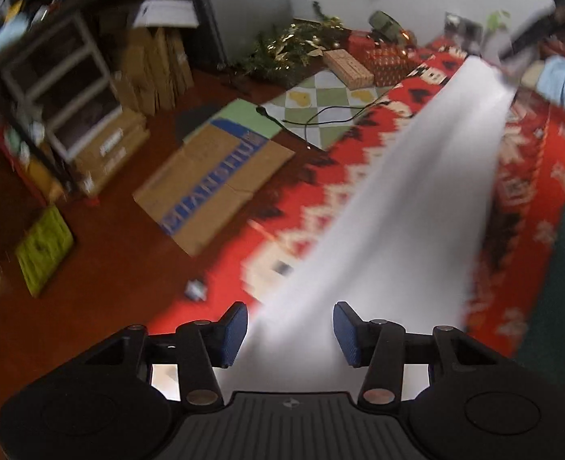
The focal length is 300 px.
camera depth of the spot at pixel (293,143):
108 cm
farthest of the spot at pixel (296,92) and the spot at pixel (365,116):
the spot at pixel (296,92)
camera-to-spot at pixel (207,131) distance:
120 cm
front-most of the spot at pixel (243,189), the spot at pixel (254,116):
the spot at pixel (243,189)
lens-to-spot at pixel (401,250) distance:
25 cm
